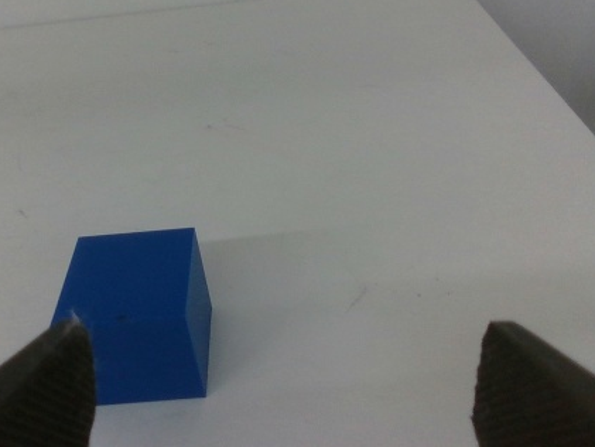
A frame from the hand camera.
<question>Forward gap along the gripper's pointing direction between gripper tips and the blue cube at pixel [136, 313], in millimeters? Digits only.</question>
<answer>109</answer>
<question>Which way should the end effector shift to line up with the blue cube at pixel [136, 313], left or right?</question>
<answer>left</answer>
